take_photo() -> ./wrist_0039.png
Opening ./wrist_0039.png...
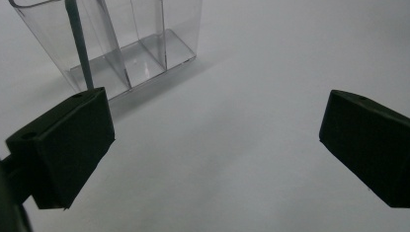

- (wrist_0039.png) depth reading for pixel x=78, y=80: 15.9 cm
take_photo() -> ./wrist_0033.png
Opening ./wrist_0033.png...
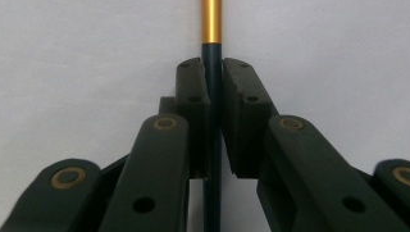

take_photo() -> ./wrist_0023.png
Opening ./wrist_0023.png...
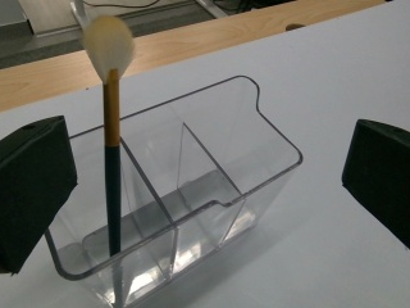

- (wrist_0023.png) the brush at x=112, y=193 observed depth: 14.0 cm
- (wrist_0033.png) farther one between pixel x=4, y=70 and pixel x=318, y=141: pixel x=4, y=70
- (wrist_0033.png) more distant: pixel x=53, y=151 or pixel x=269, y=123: pixel x=53, y=151
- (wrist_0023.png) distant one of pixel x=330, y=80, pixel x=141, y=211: pixel x=330, y=80
